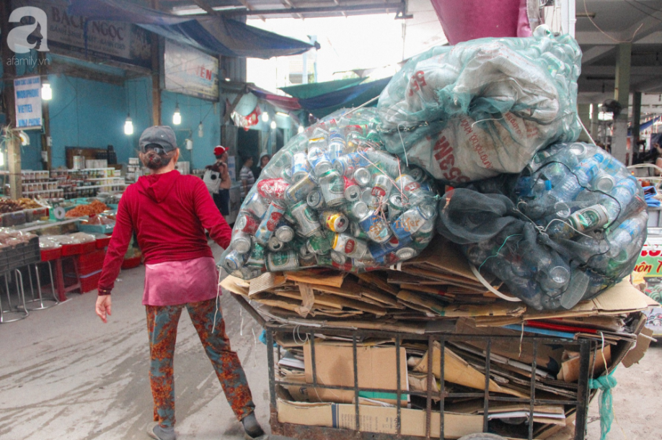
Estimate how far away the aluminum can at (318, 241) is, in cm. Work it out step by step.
Edges: (306, 243), (330, 243)
True size ≈ 10.0 cm
Apparent size = 330 − 306 = 24 px
Focal length ≈ 450 px
Distance = focal length × true size / apparent size = 450 × 10.0 / 24 = 187.5 cm
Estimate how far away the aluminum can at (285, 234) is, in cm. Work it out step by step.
Edges: (274, 234), (294, 234)
True size ≈ 8.4 cm
Apparent size = 294 − 274 = 20 px
Distance = focal length × true size / apparent size = 450 × 8.4 / 20 = 189.0 cm
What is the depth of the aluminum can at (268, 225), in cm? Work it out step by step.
Edges: (278, 204), (259, 243)
True size ≈ 18.3 cm
Apparent size = √((278 − 259)² + (243 − 204)²) = 43 px
Distance = focal length × true size / apparent size = 450 × 18.3 / 43 = 191.5 cm
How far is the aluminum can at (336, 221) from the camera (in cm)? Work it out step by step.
Edges: (321, 220), (349, 220)
True size ≈ 11.1 cm
Apparent size = 349 − 321 = 28 px
Distance = focal length × true size / apparent size = 450 × 11.1 / 28 = 178.4 cm
